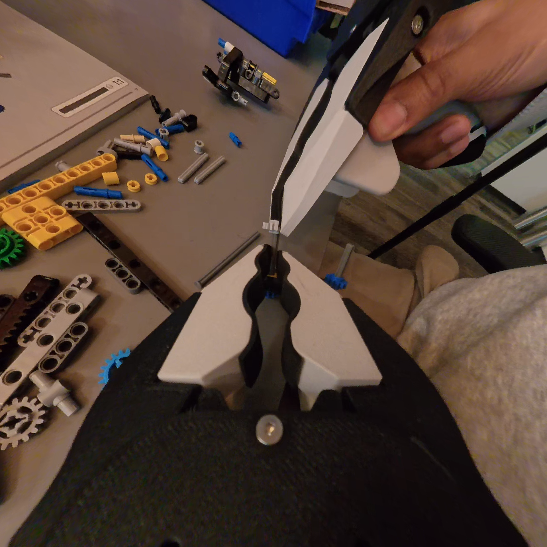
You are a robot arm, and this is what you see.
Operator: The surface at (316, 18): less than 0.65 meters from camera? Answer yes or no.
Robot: yes
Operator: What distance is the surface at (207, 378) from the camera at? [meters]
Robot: 0.064 meters
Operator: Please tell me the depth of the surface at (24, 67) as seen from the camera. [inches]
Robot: 6.3 inches
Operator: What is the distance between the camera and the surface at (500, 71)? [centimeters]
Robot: 11.2 centimeters
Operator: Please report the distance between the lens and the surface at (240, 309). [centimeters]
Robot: 8.8 centimeters
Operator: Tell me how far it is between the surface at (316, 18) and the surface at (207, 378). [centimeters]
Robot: 47.2 centimeters
